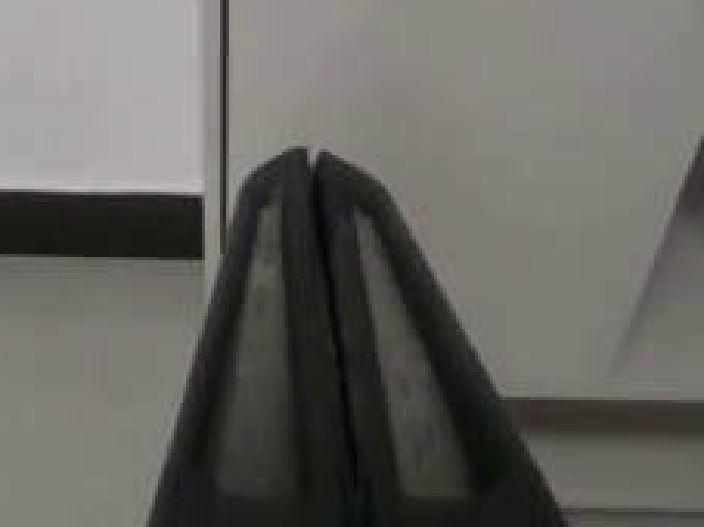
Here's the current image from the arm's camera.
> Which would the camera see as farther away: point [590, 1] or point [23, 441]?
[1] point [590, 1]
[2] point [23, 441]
2
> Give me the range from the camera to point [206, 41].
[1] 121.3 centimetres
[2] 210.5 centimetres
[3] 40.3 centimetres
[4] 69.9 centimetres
3
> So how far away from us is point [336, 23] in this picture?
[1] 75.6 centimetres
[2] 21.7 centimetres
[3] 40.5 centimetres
3
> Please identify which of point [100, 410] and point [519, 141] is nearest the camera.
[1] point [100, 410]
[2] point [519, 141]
2
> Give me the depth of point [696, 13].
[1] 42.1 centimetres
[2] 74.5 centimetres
1
